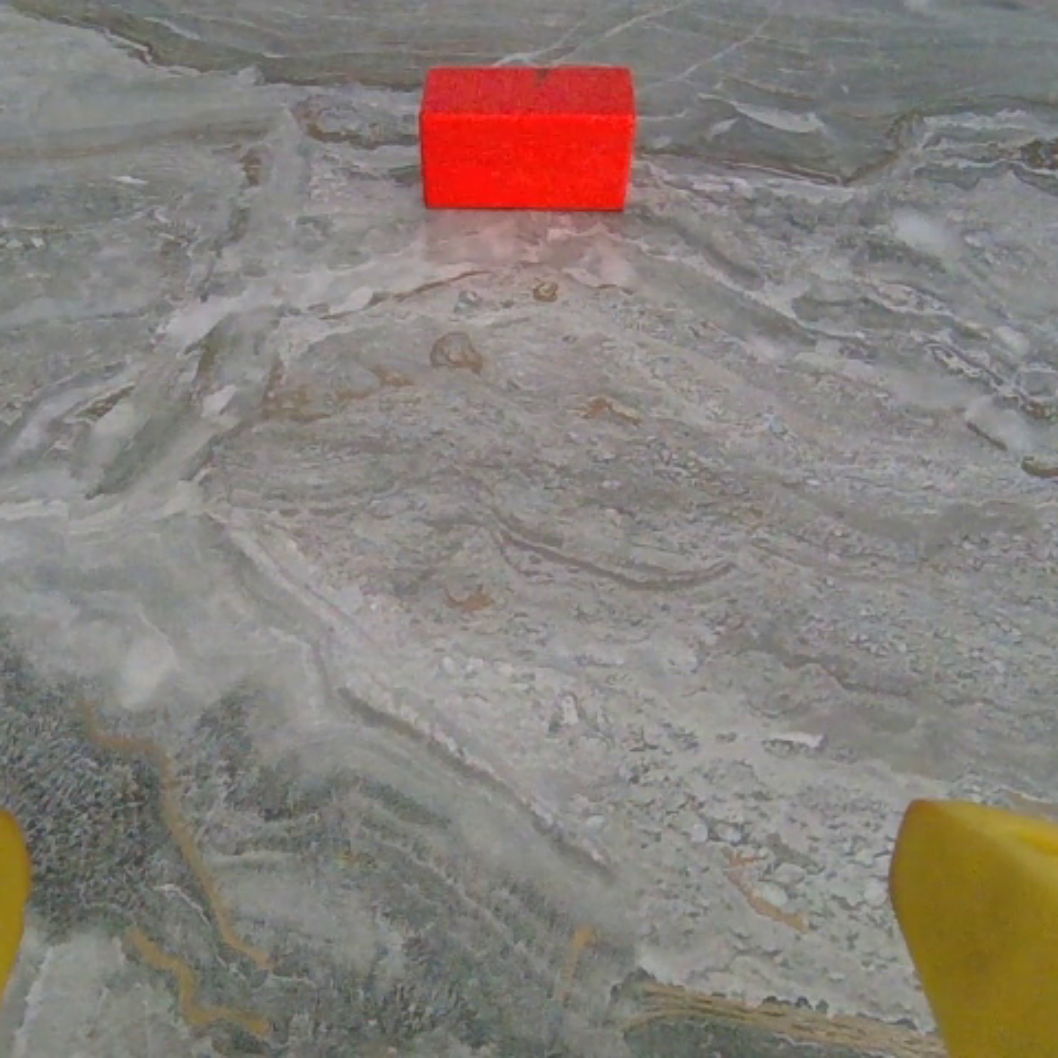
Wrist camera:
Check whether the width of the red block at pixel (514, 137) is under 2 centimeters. No.
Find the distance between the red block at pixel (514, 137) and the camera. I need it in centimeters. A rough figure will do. 24 centimeters.
